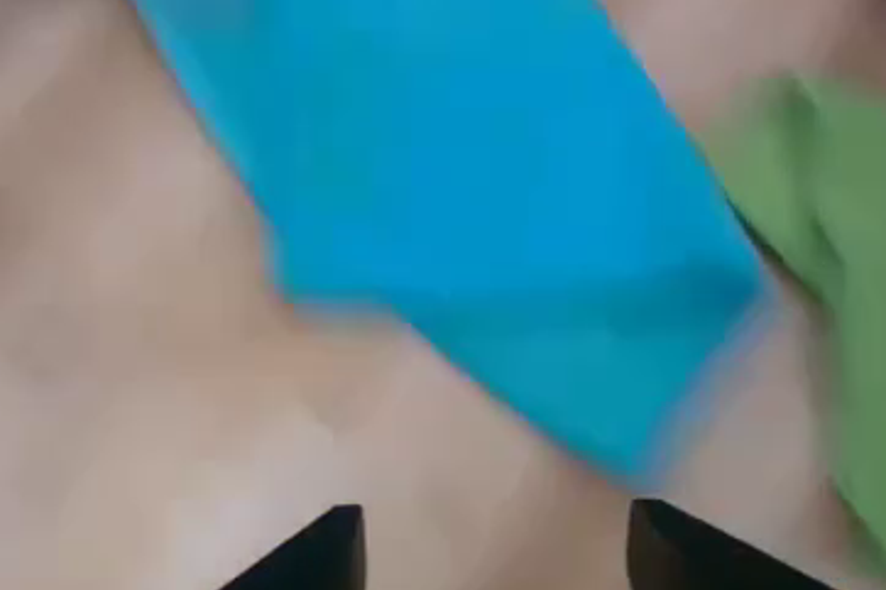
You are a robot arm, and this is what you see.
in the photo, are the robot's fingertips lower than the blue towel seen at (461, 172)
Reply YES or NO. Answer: YES
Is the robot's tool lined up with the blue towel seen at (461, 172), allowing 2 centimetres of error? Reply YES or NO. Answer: NO
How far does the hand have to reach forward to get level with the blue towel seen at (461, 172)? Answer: 22.2 centimetres
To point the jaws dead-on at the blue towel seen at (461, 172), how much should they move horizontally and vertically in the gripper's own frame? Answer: 0.6 centimetres to the right, 3.3 centimetres up
